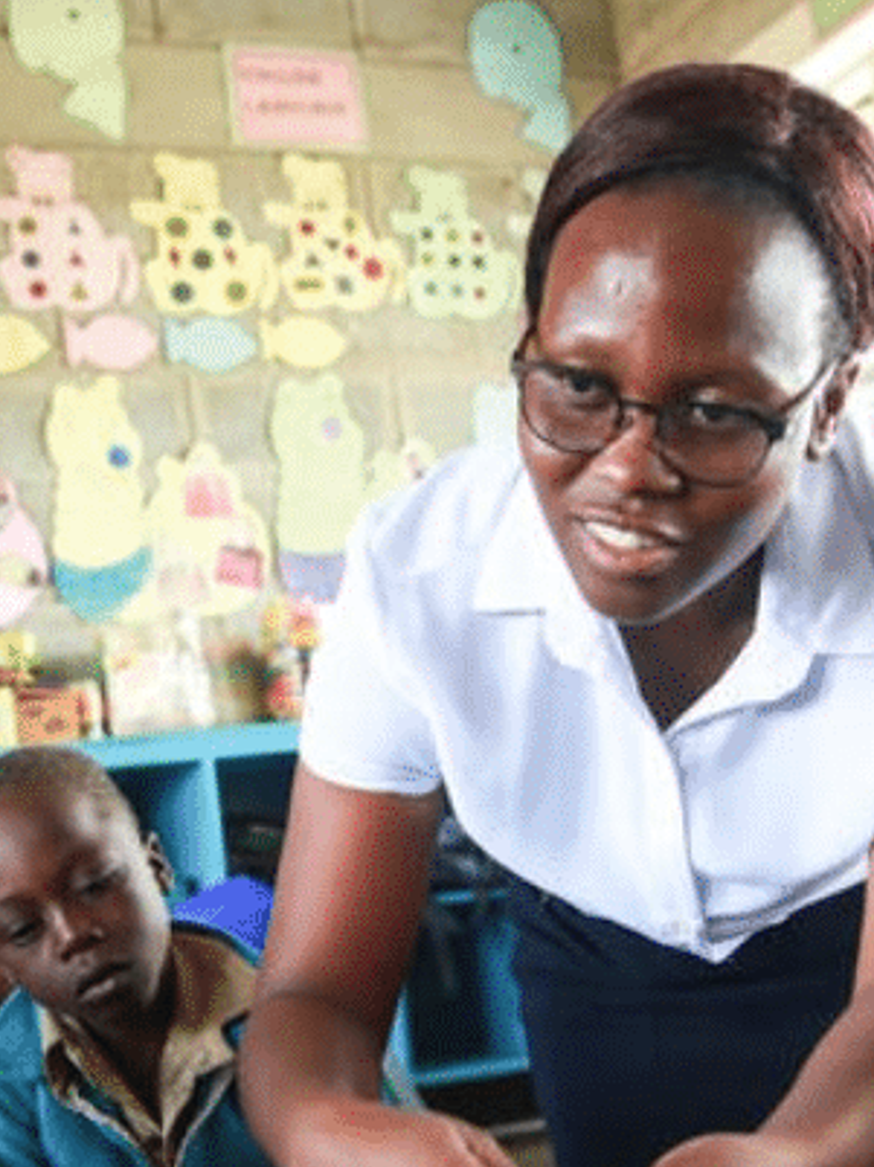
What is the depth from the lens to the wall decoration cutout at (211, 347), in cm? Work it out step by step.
Edges: (163, 344), (259, 344)
Real size parallel to the image plane ≈ 24.3 cm
Size in the image = 259 - 163 = 96 px
Focal length ≈ 1950 px
Depth = focal length · real size / size in the image = 1950 · 24.3 / 96 = 493.6 cm
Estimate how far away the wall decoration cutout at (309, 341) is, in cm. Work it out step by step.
Edges: (260, 333), (348, 344)
Real size parallel to the image plane ≈ 23.0 cm
Size in the image = √((348 - 260)² + (344 - 333)²) = 89 px
Depth = focal length · real size / size in the image = 1950 · 23.0 / 89 = 503.9 cm
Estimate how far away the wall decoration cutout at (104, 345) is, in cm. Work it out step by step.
Edges: (65, 346), (157, 338)
Real size parallel to the image plane ≈ 23.3 cm
Size in the image = √((157 - 65)² + (346 - 338)²) = 92 px
Depth = focal length · real size / size in the image = 1950 · 23.3 / 92 = 493.9 cm
